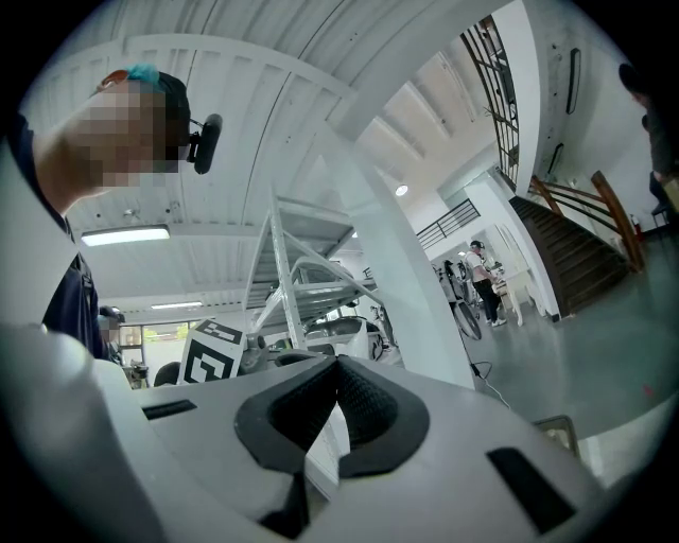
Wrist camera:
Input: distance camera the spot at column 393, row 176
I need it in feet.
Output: 15.9
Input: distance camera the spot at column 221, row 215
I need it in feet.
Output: 4.9
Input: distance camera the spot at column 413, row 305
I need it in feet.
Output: 2.0
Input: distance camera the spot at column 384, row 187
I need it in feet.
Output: 2.9
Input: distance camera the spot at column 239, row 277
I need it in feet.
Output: 9.2
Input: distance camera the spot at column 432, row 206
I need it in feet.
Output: 15.9
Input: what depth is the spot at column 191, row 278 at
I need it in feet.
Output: 7.3
